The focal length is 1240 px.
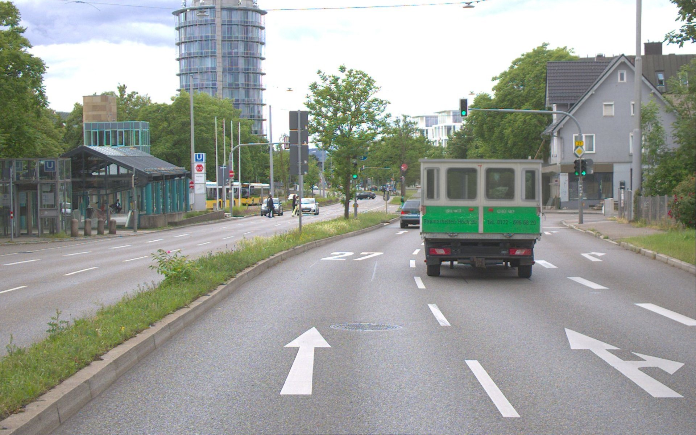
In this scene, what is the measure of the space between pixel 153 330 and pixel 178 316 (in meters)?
1.64

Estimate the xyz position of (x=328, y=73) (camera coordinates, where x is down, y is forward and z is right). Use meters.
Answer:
(-6.34, 56.92, -0.80)

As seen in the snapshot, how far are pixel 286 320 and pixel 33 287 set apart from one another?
328 inches

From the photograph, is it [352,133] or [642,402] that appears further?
[352,133]

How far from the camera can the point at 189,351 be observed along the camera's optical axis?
12187mm

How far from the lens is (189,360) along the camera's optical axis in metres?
11.5

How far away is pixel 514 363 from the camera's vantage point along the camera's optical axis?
11.5m

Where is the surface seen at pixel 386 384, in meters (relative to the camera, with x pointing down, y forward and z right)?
(1.40, 10.22, 0.34)

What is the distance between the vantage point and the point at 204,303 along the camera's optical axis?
15929mm

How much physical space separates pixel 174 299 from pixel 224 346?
2.84 meters

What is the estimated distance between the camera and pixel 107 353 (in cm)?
1036

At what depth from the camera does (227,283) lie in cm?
1866

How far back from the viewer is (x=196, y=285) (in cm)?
1702

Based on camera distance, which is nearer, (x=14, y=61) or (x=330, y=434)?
(x=330, y=434)

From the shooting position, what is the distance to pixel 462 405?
9077 mm

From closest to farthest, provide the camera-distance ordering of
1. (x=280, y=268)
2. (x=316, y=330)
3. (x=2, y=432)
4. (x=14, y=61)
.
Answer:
(x=2, y=432) < (x=316, y=330) < (x=280, y=268) < (x=14, y=61)

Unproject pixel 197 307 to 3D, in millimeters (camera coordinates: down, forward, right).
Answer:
(1147, 15135, -1811)

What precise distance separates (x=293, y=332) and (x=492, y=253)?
8920 mm

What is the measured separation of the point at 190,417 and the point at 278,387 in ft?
5.02

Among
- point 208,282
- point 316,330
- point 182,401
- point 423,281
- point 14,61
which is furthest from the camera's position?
point 14,61

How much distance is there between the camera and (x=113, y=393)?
31.2 feet

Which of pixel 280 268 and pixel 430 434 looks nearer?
pixel 430 434

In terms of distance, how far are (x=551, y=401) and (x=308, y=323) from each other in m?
5.81
